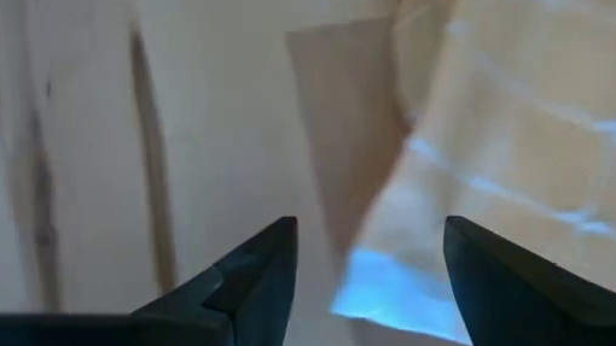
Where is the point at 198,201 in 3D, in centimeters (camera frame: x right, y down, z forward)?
(-3.2, 0.9, 11.9)

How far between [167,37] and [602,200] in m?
0.16

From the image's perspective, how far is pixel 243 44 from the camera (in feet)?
0.41

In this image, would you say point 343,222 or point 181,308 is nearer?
point 181,308

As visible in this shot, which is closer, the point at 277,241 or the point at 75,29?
the point at 277,241

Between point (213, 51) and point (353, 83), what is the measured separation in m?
0.04

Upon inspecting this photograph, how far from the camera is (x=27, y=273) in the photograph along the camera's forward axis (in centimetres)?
11.3

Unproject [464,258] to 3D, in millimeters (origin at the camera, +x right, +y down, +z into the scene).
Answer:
(38, 21, 93)

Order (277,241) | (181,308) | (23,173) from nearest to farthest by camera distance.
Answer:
(181,308) < (277,241) < (23,173)

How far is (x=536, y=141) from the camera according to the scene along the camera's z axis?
0.426 ft

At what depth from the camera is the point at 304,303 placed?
0.389ft

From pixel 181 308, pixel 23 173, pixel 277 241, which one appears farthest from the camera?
pixel 23 173

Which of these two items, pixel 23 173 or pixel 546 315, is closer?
pixel 546 315

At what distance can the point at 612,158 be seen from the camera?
0.13 m

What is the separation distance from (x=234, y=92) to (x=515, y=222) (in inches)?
3.98

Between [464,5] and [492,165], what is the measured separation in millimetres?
55

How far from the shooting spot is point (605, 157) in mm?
132

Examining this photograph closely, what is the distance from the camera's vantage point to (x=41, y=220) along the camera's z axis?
115 millimetres

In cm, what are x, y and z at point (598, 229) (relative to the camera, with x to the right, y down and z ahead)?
(10.2, 2.0, 12.9)

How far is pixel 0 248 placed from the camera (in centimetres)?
11.4

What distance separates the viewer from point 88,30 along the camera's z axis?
122 mm

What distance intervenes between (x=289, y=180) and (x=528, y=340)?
7.6 cm

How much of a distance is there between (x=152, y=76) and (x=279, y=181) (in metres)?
0.05
